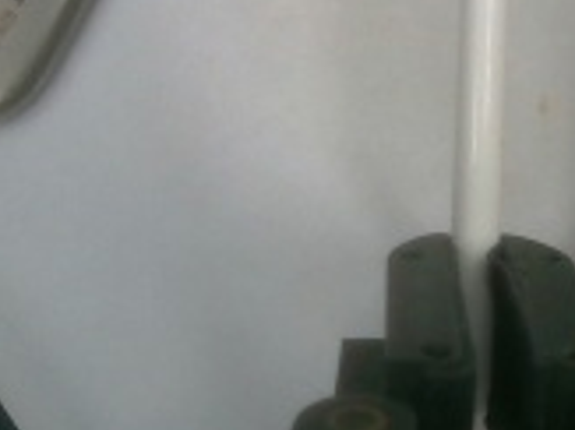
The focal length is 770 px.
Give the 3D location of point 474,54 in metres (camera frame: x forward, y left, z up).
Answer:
(0.130, -0.032, 0.028)

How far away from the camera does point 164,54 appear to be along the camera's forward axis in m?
0.14

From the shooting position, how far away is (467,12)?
0.13 metres

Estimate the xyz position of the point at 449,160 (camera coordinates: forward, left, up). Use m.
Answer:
(0.134, -0.029, 0.010)

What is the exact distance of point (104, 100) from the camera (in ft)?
0.47

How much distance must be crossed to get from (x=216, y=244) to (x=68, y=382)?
1.46 inches

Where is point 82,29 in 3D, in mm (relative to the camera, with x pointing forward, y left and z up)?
(144, 36, 33)

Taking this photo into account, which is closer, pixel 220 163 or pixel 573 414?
pixel 573 414

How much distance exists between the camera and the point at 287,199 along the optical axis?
13.9cm

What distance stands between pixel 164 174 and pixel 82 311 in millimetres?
29

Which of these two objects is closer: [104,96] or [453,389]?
[453,389]

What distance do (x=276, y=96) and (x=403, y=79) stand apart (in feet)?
0.07

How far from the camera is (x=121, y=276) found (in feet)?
0.47

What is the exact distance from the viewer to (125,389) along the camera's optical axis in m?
0.14

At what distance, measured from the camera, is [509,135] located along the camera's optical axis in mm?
132

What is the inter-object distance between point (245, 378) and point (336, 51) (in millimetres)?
61

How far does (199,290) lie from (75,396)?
3.0 centimetres

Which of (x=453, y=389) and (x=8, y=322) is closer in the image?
(x=453, y=389)

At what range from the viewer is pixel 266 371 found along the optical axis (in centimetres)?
14.0

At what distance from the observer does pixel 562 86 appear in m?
0.13

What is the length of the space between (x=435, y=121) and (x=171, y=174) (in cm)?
4.8
